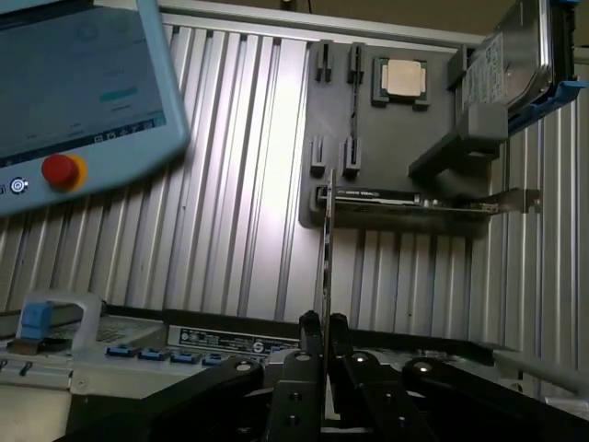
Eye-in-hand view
<question>How far away from the viewer does the holder tray at <386, 147> sit?
A. 39.9 centimetres
B. 85.6 centimetres
C. 183.5 centimetres
D. 18.6 centimetres</question>
<answer>A</answer>
<question>So how far away from us is the hard drive at <511, 55> in this picture?
A. 56.4 centimetres
B. 30.1 centimetres</question>
<answer>B</answer>
<question>Along the viewing direction, how far away is the teach pendant at <83, 83>?
A. 309.2 centimetres
B. 152.5 centimetres
C. 75.2 centimetres
D. 37.1 centimetres</question>
<answer>D</answer>
<question>Let me know the depth of the square silvery processor at <403, 77>.
A. 39.8 centimetres
B. 24.5 centimetres</question>
<answer>A</answer>
<question>What is the distance between the camera and the surface at <408, 52>?
A. 41.8 centimetres
B. 65.9 centimetres
C. 104.1 centimetres
D. 164.4 centimetres</question>
<answer>A</answer>
